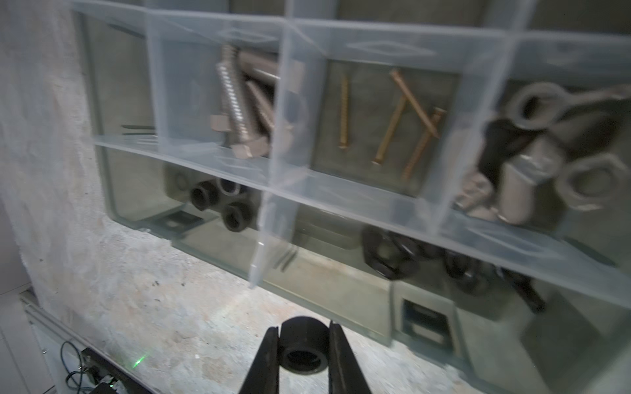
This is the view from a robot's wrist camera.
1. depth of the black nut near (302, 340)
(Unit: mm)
Maybe 87 mm.
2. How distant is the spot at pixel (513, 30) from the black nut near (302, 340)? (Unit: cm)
About 11 cm apart.
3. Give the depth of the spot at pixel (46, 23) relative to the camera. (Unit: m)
The camera is 0.21 m from the spot at pixel (46, 23).
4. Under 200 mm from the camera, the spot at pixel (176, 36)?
Yes.
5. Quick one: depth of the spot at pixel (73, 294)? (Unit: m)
0.37 m or so.
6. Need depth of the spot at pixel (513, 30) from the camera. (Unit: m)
About 0.06 m from the camera.
